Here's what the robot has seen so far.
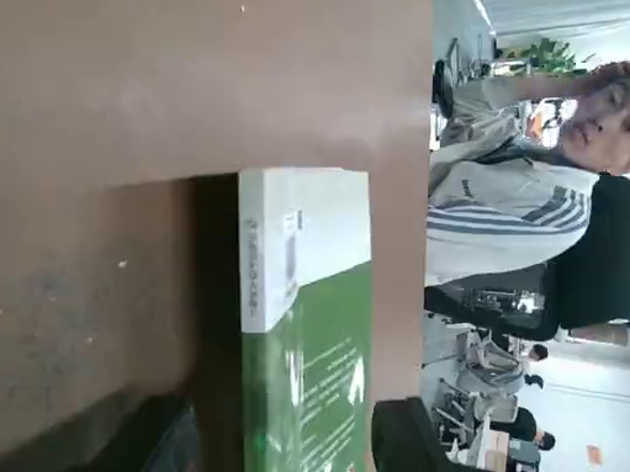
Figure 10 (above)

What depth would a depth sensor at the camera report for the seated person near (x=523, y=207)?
Roughly 1.074m

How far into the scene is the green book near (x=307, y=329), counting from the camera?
Roughly 0.249m

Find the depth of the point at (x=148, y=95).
Roughly 0.169m

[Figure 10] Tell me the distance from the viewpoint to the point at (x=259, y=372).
Roughly 0.185m

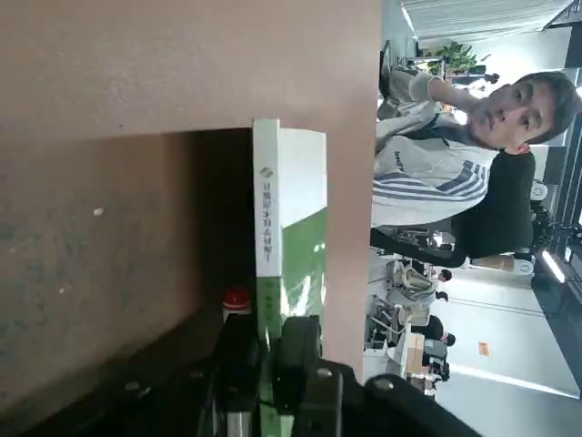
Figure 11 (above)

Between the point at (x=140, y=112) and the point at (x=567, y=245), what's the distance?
Roughly 6.422m

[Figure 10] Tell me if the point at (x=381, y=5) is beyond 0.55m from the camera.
No

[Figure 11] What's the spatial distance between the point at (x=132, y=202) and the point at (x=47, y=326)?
Roughly 0.048m

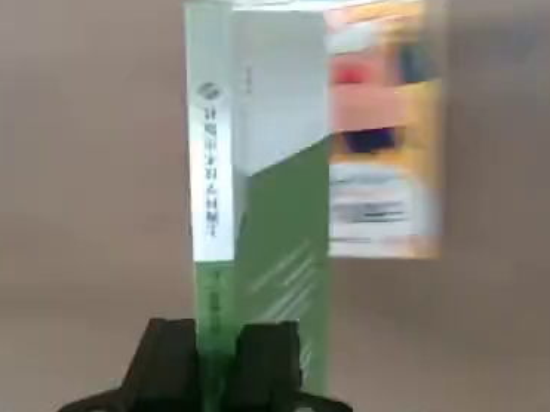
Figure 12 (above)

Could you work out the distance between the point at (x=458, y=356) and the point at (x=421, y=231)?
Roughly 0.144m

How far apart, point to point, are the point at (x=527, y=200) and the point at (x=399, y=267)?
Roughly 0.126m

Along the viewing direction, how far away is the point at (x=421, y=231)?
Roughly 0.505m

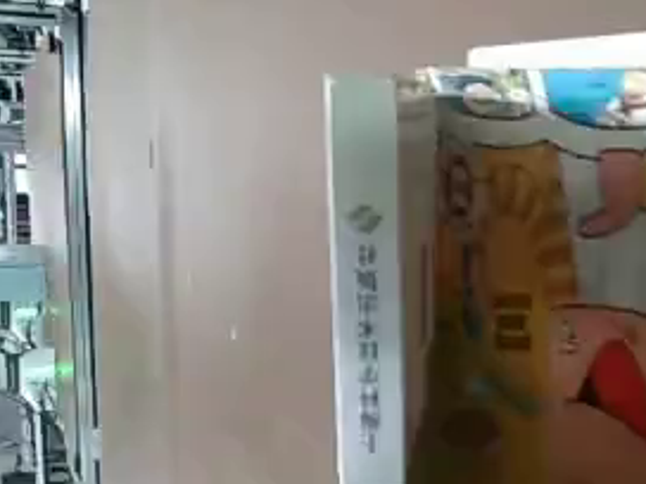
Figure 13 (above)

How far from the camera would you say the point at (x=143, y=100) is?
Roughly 1.052m

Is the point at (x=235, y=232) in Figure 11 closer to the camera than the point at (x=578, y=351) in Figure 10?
Yes

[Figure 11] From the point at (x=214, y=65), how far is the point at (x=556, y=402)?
Roughly 5.580m

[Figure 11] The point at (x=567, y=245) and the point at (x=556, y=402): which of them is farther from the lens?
The point at (x=567, y=245)

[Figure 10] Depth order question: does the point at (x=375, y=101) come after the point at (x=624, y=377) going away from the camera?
No

